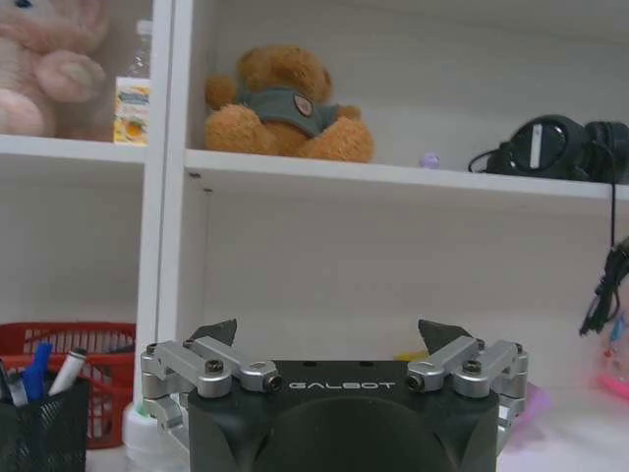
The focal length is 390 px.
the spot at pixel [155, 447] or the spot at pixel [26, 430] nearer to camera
The spot at pixel [26, 430]

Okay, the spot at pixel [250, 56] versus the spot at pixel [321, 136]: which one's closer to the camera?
The spot at pixel [321, 136]

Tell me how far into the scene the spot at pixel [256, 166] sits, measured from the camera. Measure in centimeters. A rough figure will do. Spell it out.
Forty centimetres

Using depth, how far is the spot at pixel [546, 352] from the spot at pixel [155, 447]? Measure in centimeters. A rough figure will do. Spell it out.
Seventy centimetres

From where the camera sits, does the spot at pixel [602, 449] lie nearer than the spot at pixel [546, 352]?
Yes

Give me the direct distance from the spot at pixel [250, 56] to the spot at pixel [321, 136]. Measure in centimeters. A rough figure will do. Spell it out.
Twenty-two centimetres

